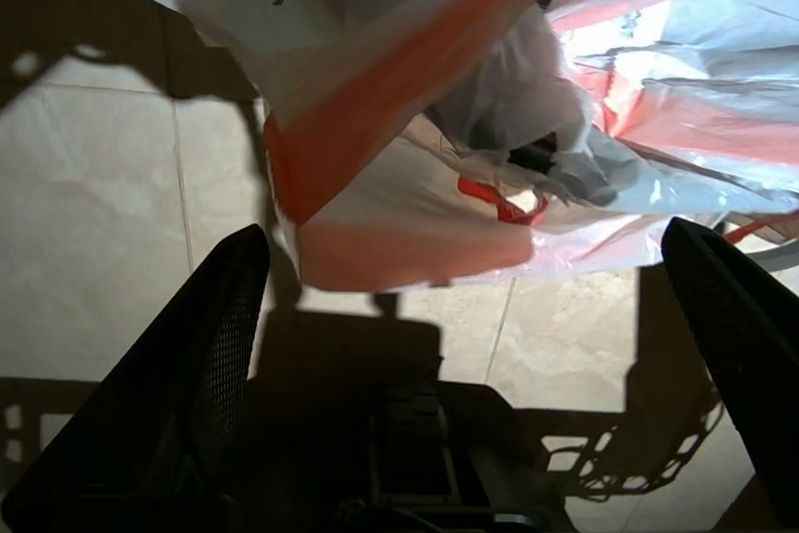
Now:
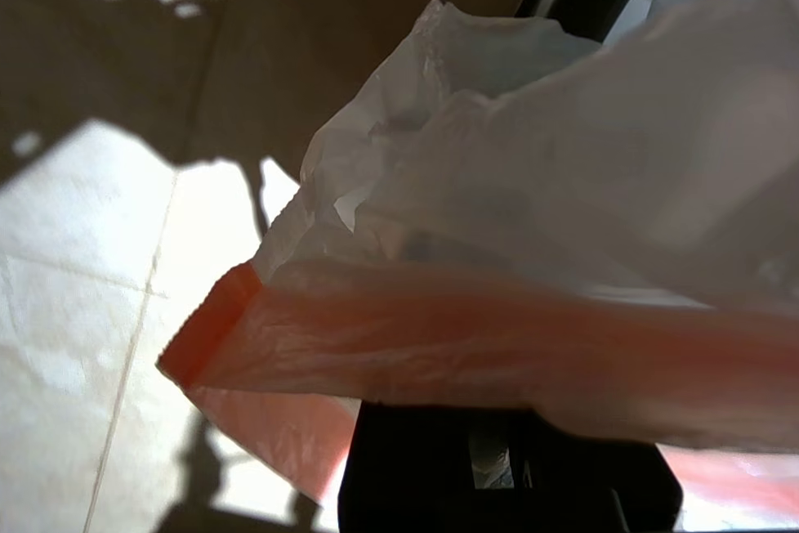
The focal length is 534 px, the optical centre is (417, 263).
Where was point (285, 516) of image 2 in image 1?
[370, 310]
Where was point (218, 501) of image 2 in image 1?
[303, 304]
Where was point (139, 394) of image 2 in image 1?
[199, 208]
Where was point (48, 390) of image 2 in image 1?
[124, 219]
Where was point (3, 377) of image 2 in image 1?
[84, 214]
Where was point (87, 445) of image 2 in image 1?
[174, 270]
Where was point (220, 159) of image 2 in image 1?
out of view
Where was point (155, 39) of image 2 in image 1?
out of view
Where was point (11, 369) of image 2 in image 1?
[87, 205]
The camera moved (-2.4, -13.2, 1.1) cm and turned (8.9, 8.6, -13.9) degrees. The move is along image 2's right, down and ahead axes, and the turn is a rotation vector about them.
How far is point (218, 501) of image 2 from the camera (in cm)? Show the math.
In image 1: (303, 304)
Lens distortion: small
With the camera's turn undone = (303, 304) rotated by (-8.9, -8.6, 13.9) degrees = (195, 351)
Disparity in y = 351 - 501 = -150 px
Pixels from centre = 351 - 263 = 88 px
Depth = (focal length · move down - pixels from centre · move ahead) / disparity = (534 · (-13.2) - 88 · 1.1) / (-150) = (-7048.8 - 96.8) / (-150) = -7145.6 / (-150) = 47.6 cm
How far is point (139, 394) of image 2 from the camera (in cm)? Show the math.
In image 1: (199, 208)
Lens distortion: small
With the camera's turn undone = (199, 208) rotated by (-8.9, -8.6, 13.9) degrees = (114, 225)
Disparity in y = 225 - 394 = -169 px
Pixels from centre = 225 - 263 = -38 px
Depth = (focal length · move down - pixels from centre · move ahead) / disparity = (534 · (-13.2) - (-38) · 1.1) / (-169) = (-7048.8 - (-41.8)) / (-169) = -7007 / (-169) = 41.5 cm
